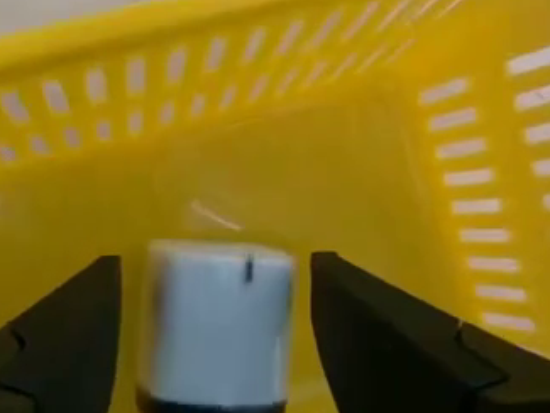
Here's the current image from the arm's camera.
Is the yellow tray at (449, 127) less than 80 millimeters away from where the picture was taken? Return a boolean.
false
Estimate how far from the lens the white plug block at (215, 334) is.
Approximately 98 millimeters.
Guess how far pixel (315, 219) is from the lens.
Roughly 142 millimeters.
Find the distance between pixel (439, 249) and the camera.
Pixel (439, 249) sits about 151 millimeters away.
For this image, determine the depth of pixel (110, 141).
123 millimeters.
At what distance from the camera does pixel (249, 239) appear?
Depth: 137 millimeters.
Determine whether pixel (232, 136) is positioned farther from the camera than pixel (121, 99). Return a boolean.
true
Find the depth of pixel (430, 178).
149 millimeters, roughly.
